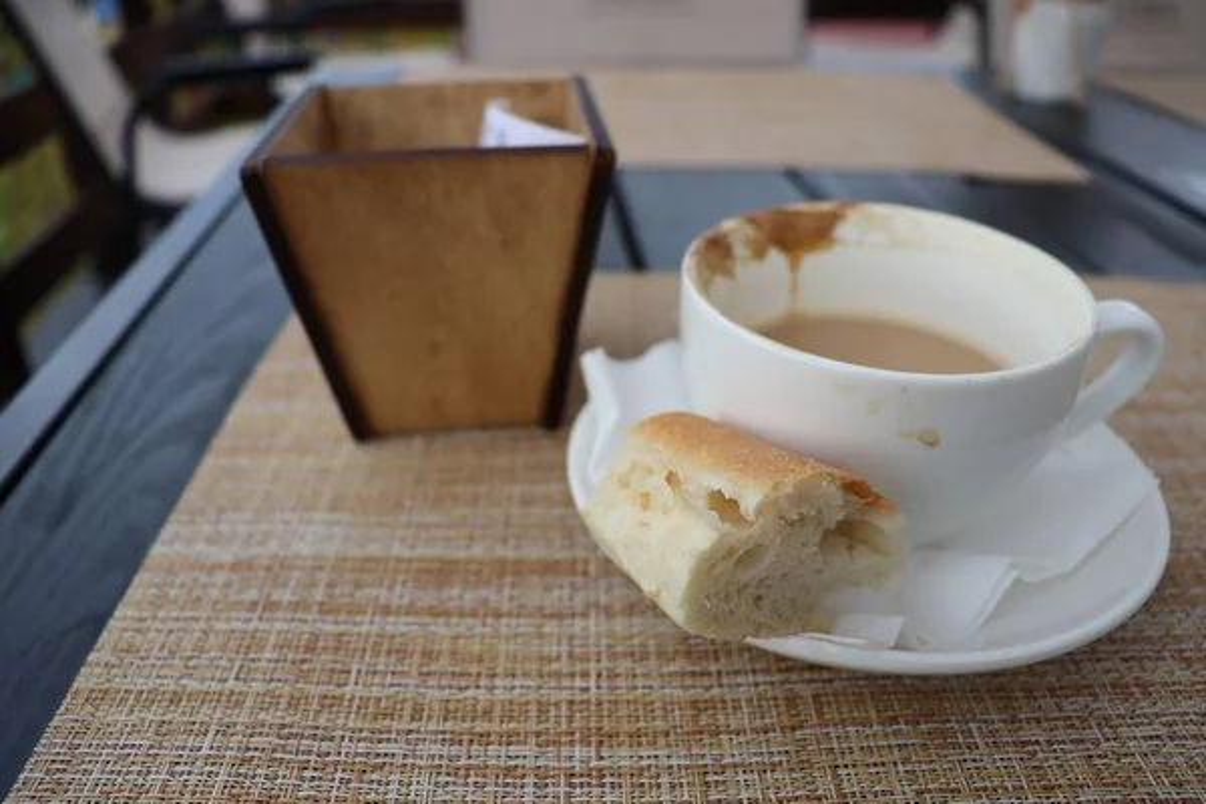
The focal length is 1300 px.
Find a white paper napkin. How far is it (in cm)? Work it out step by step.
Location: (927, 573)
Endpoints: (597, 429), (1084, 557)
Span in pixels = sqrt((1084 - 597)^2 + (557 - 429)^2) = 504 px
Physical span: about 13.6 cm
Distance = focal length * physical span / span in pixels = 1300 * 13.6 / 504 = 35.1 cm
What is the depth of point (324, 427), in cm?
42.3
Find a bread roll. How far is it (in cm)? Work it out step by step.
Location: (740, 527)
Endpoints: (595, 491), (897, 567)
Span in pixels = sqrt((897 - 595)^2 + (567 - 491)^2) = 311 px
Physical span: about 7.6 cm
Distance = focal length * physical span / span in pixels = 1300 * 7.6 / 311 = 31.8 cm
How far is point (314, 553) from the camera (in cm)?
36.5
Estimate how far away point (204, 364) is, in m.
0.458
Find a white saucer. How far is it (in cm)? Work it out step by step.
Location: (1014, 616)
Endpoints: (579, 507), (1134, 610)
Span in pixels = sqrt((1134 - 579)^2 + (610 - 507)^2) = 564 px
Physical span: about 14.3 cm
Distance = focal length * physical span / span in pixels = 1300 * 14.3 / 564 = 33.0 cm
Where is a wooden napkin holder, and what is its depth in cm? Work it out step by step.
Location: (435, 248)
Endpoints: (370, 87), (507, 425)
Span in pixels = sqrt((507 - 370)^2 + (425 - 87)^2) = 365 px
Physical span: about 11.0 cm
Distance = focal length * physical span / span in pixels = 1300 * 11.0 / 365 = 39.2 cm
